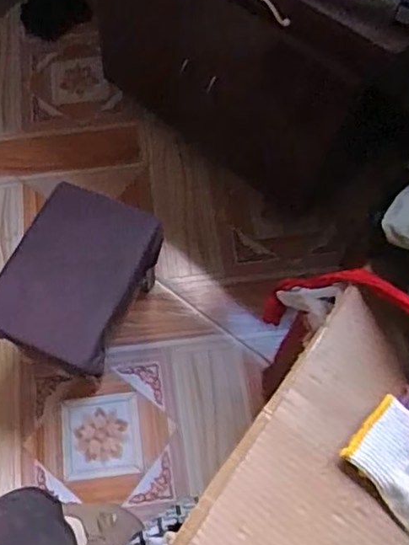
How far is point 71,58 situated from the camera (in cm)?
144.9

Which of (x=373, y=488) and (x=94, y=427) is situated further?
(x=94, y=427)

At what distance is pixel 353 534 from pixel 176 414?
0.566 meters

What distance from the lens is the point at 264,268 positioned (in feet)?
4.221

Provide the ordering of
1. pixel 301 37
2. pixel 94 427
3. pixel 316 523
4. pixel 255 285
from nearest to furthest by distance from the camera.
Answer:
1. pixel 316 523
2. pixel 301 37
3. pixel 94 427
4. pixel 255 285

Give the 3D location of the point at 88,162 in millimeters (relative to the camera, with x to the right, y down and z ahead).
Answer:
(-270, -256, 1367)

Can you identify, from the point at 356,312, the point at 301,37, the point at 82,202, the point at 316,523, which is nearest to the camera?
the point at 316,523

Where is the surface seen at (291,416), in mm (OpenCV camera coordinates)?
(91, 152, 676)

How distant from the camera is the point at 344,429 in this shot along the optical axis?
2.209 feet

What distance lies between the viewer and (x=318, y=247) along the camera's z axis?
130.4 centimetres

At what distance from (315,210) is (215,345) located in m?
0.363

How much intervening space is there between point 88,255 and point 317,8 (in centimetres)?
49.8

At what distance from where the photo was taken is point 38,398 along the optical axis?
1169mm

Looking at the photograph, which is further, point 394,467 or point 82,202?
point 82,202

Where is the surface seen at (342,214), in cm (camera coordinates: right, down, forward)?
(28.8, -12.4, 128.9)

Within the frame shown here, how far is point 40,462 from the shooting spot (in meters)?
1.126

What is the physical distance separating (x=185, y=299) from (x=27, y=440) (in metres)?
0.403

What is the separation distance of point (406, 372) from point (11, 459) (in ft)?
2.480

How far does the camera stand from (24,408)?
116.2 centimetres

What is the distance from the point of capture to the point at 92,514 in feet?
3.457

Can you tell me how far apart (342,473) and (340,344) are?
136mm

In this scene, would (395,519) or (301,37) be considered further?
(301,37)

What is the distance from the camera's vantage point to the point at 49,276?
942mm
